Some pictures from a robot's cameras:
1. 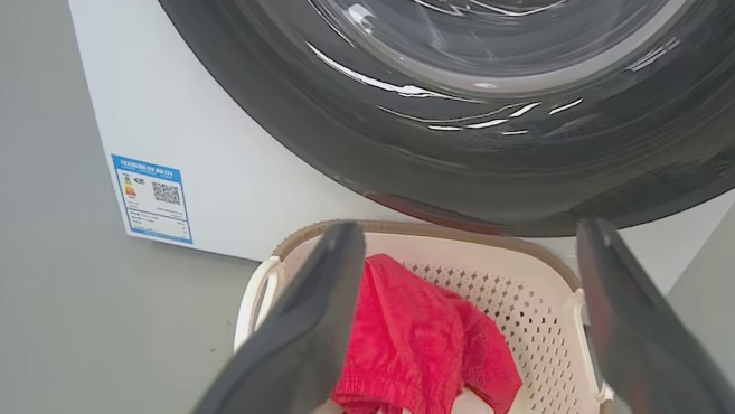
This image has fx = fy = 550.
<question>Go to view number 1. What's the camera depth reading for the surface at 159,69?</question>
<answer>around 0.483 m</answer>
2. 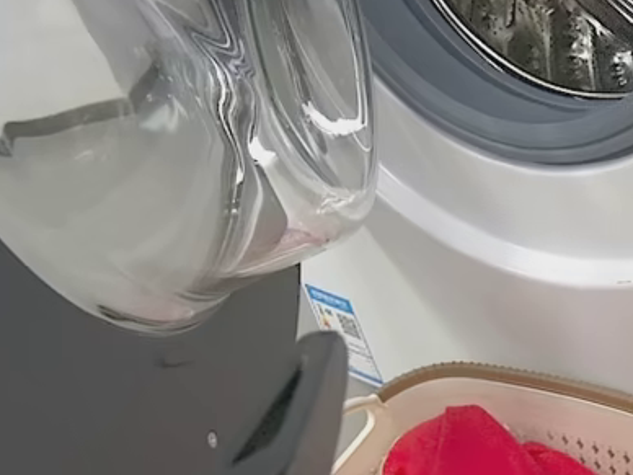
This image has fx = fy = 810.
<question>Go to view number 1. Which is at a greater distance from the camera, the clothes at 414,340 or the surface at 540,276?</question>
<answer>the surface at 540,276</answer>
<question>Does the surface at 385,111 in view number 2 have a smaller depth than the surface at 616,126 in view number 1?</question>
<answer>no</answer>
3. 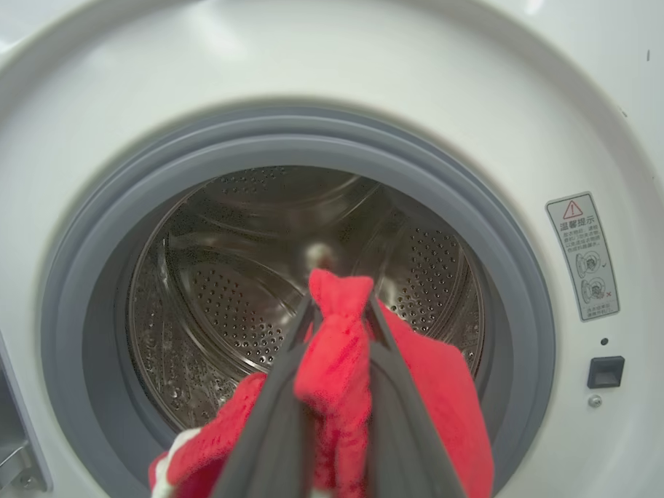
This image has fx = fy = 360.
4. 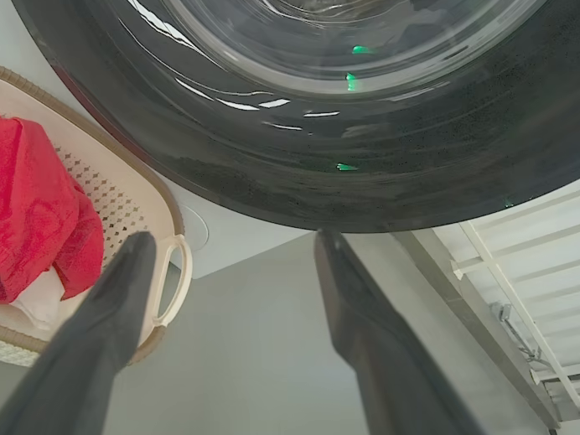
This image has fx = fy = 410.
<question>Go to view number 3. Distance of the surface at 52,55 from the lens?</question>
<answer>around 0.164 m</answer>
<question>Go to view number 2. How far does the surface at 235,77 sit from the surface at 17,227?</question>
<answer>around 0.102 m</answer>
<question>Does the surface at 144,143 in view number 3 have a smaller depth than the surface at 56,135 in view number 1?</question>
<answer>yes</answer>
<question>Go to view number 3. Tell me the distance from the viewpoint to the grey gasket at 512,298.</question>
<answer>around 0.195 m</answer>
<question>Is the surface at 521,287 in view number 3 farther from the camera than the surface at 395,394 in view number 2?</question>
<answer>no</answer>
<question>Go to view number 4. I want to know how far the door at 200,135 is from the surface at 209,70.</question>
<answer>around 0.059 m</answer>
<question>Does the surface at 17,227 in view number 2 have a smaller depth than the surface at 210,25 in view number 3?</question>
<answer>no</answer>
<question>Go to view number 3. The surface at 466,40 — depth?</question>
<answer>around 0.161 m</answer>
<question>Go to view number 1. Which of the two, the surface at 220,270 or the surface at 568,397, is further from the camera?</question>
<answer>the surface at 220,270</answer>
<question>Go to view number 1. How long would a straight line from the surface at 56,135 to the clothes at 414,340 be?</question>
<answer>around 0.591 m</answer>
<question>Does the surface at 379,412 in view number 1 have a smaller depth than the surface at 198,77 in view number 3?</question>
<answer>no</answer>
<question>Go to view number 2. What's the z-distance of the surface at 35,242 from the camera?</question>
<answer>around 0.268 m</answer>
